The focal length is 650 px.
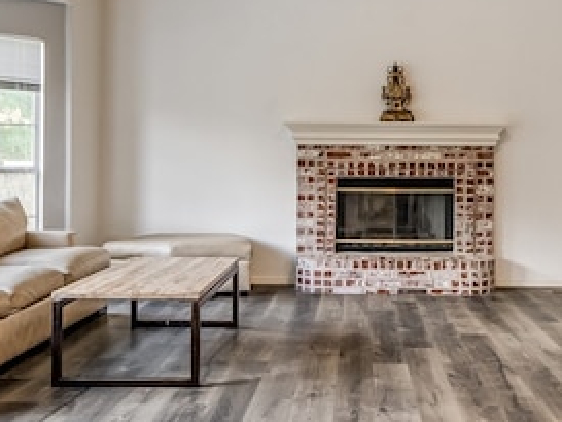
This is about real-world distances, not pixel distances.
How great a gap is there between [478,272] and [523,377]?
2.33 meters

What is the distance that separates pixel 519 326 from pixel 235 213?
285 centimetres

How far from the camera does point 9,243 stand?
502 cm

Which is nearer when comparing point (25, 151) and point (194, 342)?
point (194, 342)

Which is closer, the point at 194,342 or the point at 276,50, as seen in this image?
the point at 194,342

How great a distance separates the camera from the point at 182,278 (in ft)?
12.7

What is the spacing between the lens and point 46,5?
5.80 meters

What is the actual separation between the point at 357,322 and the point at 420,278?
1.20 metres

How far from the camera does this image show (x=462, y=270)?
5.64 m

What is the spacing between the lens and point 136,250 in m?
5.57

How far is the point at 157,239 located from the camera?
574 centimetres

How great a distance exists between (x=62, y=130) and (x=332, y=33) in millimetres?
2543

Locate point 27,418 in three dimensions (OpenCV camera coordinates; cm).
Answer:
(-108, 90, 311)

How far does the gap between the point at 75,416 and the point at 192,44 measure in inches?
157

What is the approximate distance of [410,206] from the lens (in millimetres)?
6011

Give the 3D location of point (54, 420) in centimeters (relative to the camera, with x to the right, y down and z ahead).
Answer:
(-96, 91, 307)

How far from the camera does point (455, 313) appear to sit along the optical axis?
492cm

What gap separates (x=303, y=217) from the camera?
19.7 ft

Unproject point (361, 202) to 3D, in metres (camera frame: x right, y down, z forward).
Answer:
(0.77, -0.08, 6.05)

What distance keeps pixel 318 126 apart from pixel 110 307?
7.44ft

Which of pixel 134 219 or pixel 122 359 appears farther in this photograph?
pixel 134 219
